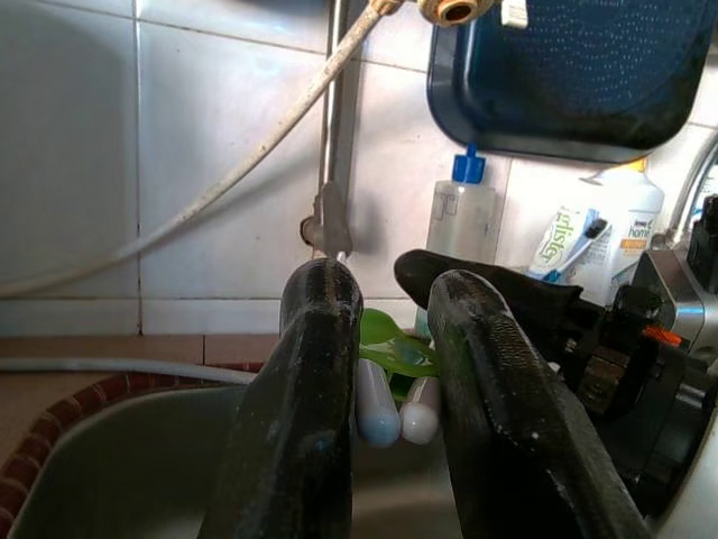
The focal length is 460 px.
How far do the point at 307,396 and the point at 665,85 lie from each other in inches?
21.01

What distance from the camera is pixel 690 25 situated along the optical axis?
16.99 inches

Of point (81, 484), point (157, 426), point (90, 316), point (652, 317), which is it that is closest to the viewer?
point (652, 317)

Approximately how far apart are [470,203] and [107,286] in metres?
0.349

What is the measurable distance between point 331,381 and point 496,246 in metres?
0.508

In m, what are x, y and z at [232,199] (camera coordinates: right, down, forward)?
(-0.122, -0.065, 0.425)

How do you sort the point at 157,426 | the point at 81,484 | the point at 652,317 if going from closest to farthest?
1. the point at 652,317
2. the point at 81,484
3. the point at 157,426

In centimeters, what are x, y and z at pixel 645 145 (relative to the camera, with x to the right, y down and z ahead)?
(29.7, -12.9, 47.1)

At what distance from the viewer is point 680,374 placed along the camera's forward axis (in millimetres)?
117

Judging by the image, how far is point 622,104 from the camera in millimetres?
451

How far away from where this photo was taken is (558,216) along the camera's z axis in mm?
521

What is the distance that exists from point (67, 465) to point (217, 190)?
23.0 centimetres

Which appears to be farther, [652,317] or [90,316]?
[90,316]

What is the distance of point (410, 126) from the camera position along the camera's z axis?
46.9cm

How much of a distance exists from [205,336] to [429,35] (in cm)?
37.4

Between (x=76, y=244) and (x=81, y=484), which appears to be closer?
(x=81, y=484)

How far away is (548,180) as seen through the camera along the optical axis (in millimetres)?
538

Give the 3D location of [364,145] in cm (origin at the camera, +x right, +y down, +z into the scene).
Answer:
(0.1, -12.4, 45.6)

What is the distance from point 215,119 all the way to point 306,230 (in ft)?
0.429

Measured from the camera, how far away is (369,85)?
444 mm

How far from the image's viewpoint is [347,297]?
3.38 inches

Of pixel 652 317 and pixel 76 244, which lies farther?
pixel 76 244

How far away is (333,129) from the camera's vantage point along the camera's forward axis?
0.417 metres
